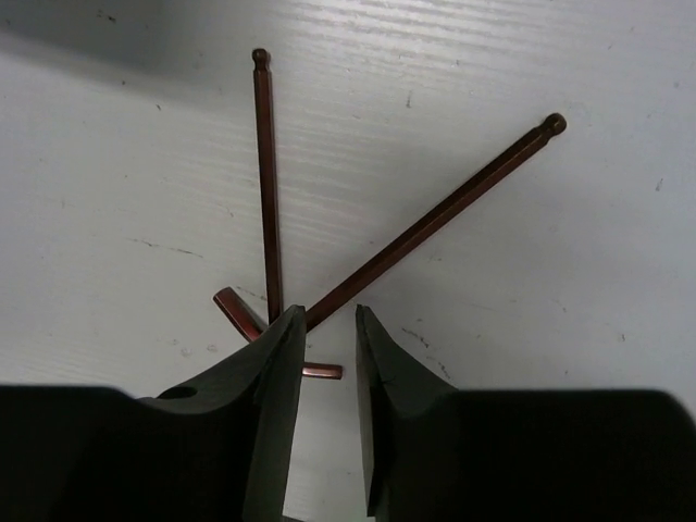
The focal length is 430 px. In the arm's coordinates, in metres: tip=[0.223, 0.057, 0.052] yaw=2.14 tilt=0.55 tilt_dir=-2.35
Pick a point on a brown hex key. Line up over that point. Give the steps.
Brown hex key: pixel (535, 140)
Going straight down, the gripper lands at: (347, 271)
Offset right in the picture: about 0.070 m
Offset up in the picture: about 0.057 m
Picture right, in the arm's axes = (cos(yaw), sin(yaw)) = (cos(2.14), sin(2.14)) = (-0.539, 0.842)
Picture up, in the arm's axes = (-sin(yaw), cos(yaw)) = (-0.842, -0.539)
Move = offset right * picture right + offset up * picture up = 0.070 * (-0.539, 0.842) + 0.057 * (-0.842, -0.539) = (-0.086, 0.028) m
New position = tip + move = (0.223, 0.057) + (-0.086, 0.028) = (0.137, 0.085) m
Distance to move = sqrt((-0.086)^2 + 0.028^2) = 0.090 m
Lined up to begin with (within 0.02 m)? 0.090 >= 0.02, so no
